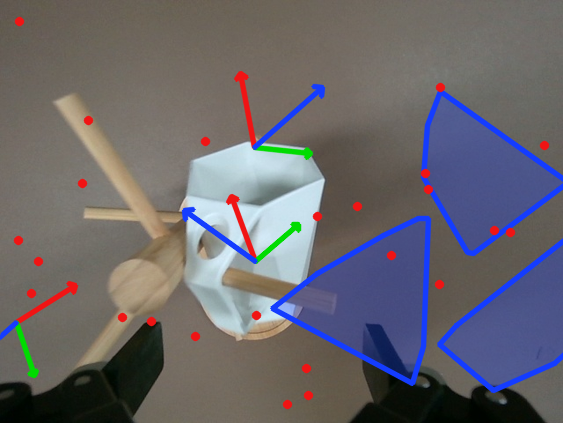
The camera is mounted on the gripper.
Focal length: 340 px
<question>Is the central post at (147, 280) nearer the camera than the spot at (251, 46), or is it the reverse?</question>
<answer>central post at (147, 280)</answer>
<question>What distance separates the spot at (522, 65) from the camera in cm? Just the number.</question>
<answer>41.8</answer>
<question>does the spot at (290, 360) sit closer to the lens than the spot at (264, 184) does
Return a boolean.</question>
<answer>False</answer>
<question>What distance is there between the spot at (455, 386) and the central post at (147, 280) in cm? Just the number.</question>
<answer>50.9</answer>
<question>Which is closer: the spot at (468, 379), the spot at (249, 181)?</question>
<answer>spot at (249, 181)</answer>
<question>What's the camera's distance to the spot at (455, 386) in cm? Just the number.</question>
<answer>48.7</answer>
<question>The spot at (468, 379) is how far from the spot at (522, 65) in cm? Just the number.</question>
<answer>42.7</answer>
